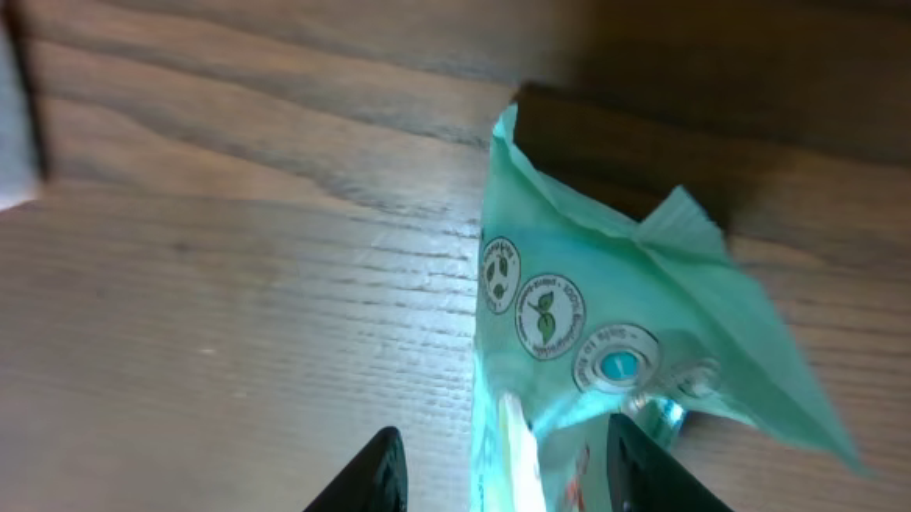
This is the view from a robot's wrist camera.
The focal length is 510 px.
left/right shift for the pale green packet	Right 2.2 centimetres
